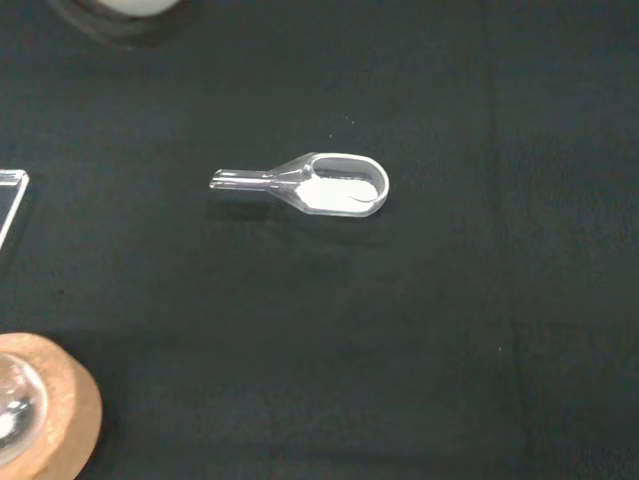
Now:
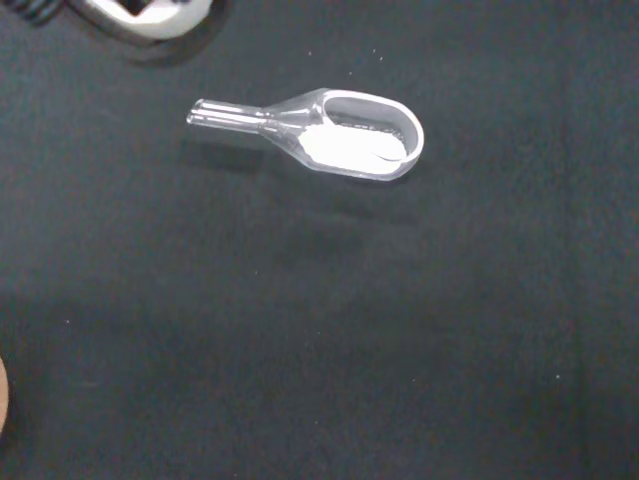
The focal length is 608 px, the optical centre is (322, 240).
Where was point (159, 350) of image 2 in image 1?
[207, 359]
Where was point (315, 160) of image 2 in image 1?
[309, 206]
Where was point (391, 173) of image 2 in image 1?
[367, 210]
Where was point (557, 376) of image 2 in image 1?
[499, 349]
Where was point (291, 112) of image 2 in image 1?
[288, 172]
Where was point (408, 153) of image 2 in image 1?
[379, 194]
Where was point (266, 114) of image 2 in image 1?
[270, 176]
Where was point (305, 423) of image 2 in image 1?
[319, 400]
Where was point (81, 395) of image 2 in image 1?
[154, 396]
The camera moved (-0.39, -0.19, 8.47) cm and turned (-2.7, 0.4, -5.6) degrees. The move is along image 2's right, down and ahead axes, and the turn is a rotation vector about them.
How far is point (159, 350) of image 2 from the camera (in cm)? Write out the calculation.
Match in image 1: (207, 359)
Lens distortion: small
Without the rotation = (207, 359) rotated by (2.7, -0.4, 5.6) degrees = (194, 318)
Parallax in x = 194 - 159 = 35 px
Pixels from centre = 194 - 322 = -128 px
Depth = (focal length * move right - pixels from centre * move ahead) / parallax = (608 * (-0.39) - (-128) * 8.47) / 35 = (-237.12 - (-1084.16)) / 35 = 847.04 / 35 = 24.2 cm
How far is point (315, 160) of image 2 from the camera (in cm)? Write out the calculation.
Match in image 1: (309, 206)
Lens distortion: small
Without the rotation = (309, 206) rotated by (2.7, -0.4, 5.6) degrees = (309, 176)
Parallax in y = 176 - 160 = 16 px
Pixels from centre = 176 - 240 = -64 px
Depth = (focal length * move down - pixels from centre * move ahead) / parallax = (608 * (-0.19) - (-64) * 8.47) / 16 = (-115.52 - (-542.08)) / 16 = 426.56 / 16 = 26.7 cm
